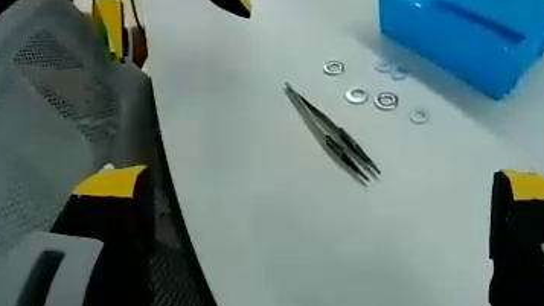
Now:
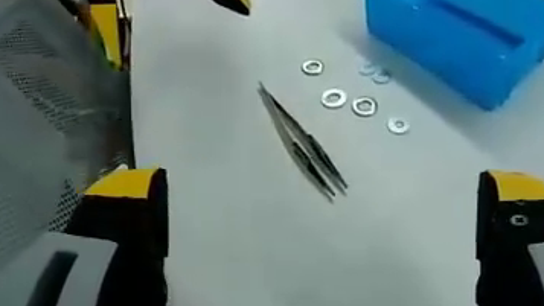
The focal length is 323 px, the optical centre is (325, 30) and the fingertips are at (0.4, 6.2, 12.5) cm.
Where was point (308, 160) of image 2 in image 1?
[341, 150]
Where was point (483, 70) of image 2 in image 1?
[490, 65]
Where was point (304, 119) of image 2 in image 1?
[332, 114]
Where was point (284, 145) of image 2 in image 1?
[315, 138]
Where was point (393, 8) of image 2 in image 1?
[403, 10]
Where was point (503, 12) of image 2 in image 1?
[505, 12]
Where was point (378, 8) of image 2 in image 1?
[390, 11]
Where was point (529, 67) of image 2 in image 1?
[530, 61]
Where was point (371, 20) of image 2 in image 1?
[383, 22]
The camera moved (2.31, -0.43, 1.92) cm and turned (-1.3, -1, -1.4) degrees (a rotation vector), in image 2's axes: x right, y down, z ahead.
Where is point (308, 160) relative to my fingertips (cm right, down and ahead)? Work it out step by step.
Match in image 1: (341, 150)
Lens distortion: small
Corrected for the turn = (341, 150) rotated by (1.3, 1, 1.4) degrees = (344, 142)
Disparity in x = 344 - 308 = 36 px
Pixels from centre = 344 - 325 = 19 px
Depth = (focal length * move right - pixels from centre * move ahead) / disparity = (323 * 2.31 - 19 * 1.92) / 36 = (746.13 - 36.48) / 36 = 709.65 / 36 = 19.7 cm
Right of the camera ≈ -1.1 cm
Down from the camera ≈ 8.4 cm
From the fingertips = (right, down, depth) - fingertips = (-1.1, 8.4, 19.7) - (0.4, 6.2, 12.5) = (-1.5, 2.2, 7.2) cm
Is that point where the fingertips would close? no
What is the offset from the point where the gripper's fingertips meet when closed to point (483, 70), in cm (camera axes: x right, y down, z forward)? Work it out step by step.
Match in image 1: (490, 65)
Lens distortion: too large to triangulate
Estimated depth ≈ 20.9 cm
Right of the camera ≈ 11.2 cm
Down from the camera ≈ 2.9 cm
From the fingertips = (right, down, depth) - fingertips = (11.2, 2.9, 20.9) - (0.4, 6.2, 12.5) = (10.8, -3.3, 8.4) cm
Is that point where the fingertips would close? no
